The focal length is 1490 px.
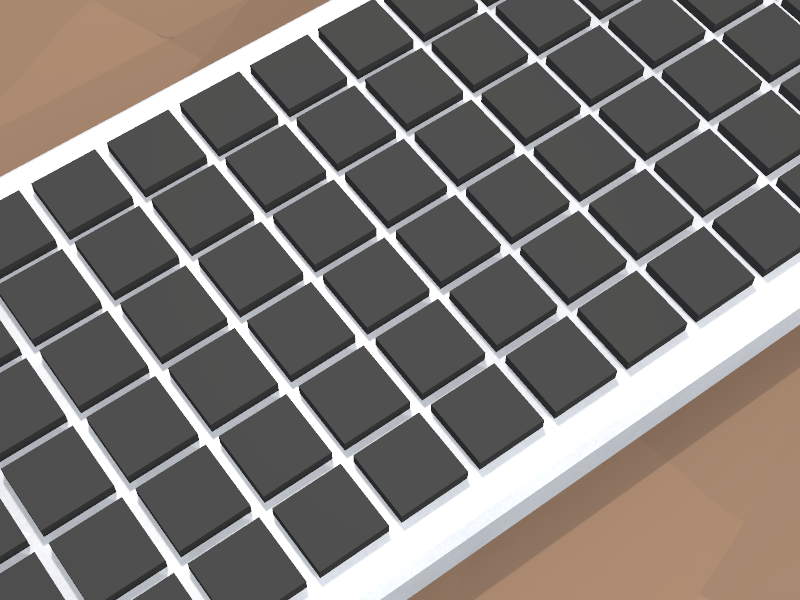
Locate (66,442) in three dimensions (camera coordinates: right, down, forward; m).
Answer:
(-0.065, 0.028, 0.292)

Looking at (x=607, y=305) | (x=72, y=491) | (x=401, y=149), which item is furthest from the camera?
(x=401, y=149)

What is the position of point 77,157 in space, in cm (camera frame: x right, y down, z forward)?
(-7.2, -3.2, 33.3)

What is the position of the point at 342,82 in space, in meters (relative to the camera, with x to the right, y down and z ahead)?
(-0.013, -0.050, 0.342)

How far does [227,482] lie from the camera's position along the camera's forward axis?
288mm

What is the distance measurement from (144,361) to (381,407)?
49mm

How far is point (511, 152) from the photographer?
33.3cm

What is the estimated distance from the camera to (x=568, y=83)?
1.125 feet

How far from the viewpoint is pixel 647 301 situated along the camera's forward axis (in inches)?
12.19

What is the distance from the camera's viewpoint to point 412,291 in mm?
311

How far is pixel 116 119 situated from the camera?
0.34 metres

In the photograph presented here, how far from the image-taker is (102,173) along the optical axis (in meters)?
0.33

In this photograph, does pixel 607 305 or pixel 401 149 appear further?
pixel 401 149

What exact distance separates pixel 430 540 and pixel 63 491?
71 mm

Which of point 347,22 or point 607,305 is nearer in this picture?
point 607,305

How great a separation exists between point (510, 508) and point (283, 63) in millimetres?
119

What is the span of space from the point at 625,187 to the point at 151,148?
0.344 feet

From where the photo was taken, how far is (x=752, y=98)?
0.34m

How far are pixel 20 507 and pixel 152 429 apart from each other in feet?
0.10

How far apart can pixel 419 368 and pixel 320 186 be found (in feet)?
0.17

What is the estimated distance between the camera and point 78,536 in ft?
0.93

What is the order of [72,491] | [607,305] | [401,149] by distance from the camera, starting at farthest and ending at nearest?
[401,149] > [607,305] > [72,491]

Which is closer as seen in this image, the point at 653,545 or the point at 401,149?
the point at 653,545
